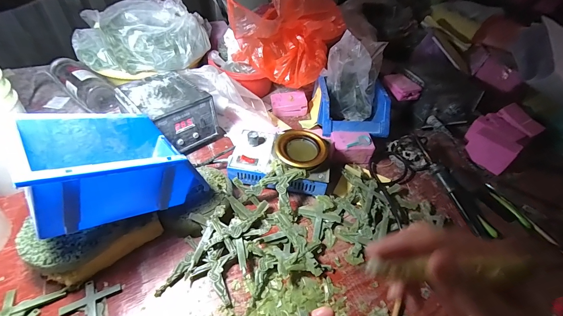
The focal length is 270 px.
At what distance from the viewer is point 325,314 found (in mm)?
226

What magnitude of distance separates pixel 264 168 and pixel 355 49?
0.26 meters

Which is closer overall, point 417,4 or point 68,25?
point 417,4

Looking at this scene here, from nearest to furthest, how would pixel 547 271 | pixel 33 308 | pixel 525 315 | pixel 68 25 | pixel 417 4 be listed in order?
pixel 525 315
pixel 33 308
pixel 547 271
pixel 417 4
pixel 68 25

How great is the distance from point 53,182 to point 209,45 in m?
0.39

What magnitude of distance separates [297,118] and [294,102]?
0.03m

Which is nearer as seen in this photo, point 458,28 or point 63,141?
point 63,141

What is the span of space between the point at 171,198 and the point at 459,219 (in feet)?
1.34

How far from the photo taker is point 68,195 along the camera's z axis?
0.787 ft

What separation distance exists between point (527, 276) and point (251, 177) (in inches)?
15.62

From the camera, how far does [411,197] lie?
1.432ft

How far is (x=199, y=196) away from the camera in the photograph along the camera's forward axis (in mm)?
372

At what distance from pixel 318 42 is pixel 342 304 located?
451 millimetres

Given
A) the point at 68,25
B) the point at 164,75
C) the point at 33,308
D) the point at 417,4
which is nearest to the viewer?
the point at 33,308

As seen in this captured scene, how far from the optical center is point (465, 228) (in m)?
0.40

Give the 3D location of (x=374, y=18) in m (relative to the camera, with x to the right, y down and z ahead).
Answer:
(0.232, -0.347, 0.682)

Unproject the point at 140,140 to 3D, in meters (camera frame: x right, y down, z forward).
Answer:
(-0.195, -0.024, 0.378)

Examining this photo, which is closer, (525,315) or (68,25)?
(525,315)

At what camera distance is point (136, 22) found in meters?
0.46

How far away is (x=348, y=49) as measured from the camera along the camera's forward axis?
474 millimetres

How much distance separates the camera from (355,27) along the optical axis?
57.7cm

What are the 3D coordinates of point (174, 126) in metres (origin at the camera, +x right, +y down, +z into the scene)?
(-0.166, -0.049, 0.426)

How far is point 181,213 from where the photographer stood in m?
0.35
